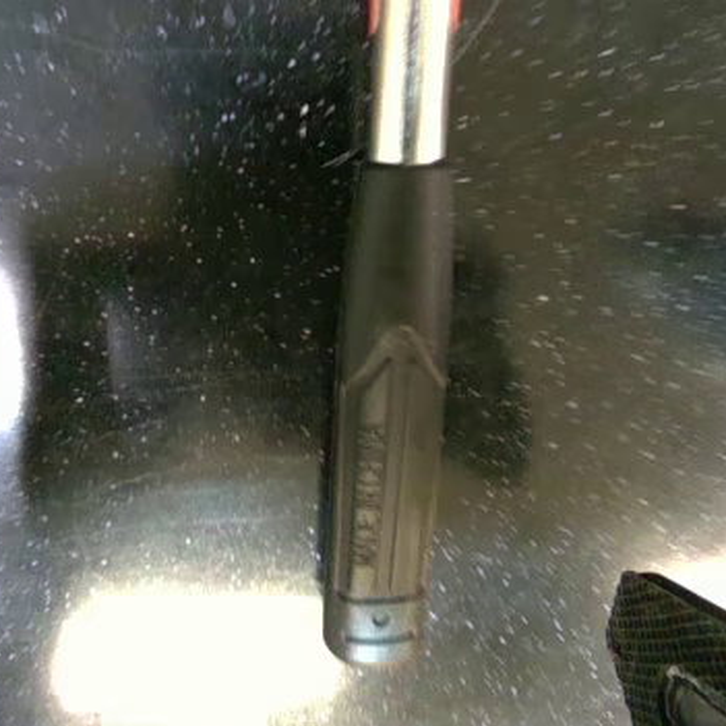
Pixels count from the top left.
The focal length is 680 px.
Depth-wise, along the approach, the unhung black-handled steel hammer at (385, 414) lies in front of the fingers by 1.0 cm.
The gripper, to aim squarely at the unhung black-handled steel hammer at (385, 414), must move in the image up.
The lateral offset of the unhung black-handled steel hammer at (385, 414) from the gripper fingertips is 1.2 cm right.
